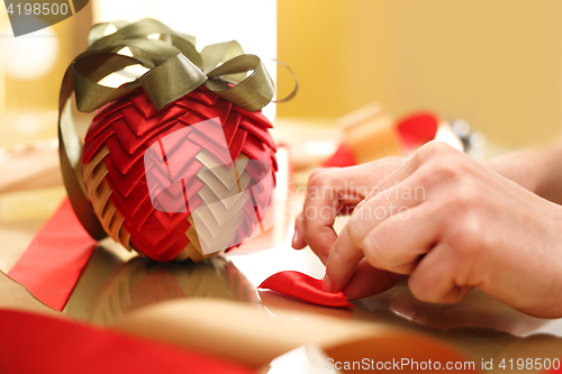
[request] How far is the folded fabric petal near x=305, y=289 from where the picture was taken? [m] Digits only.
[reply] 0.309
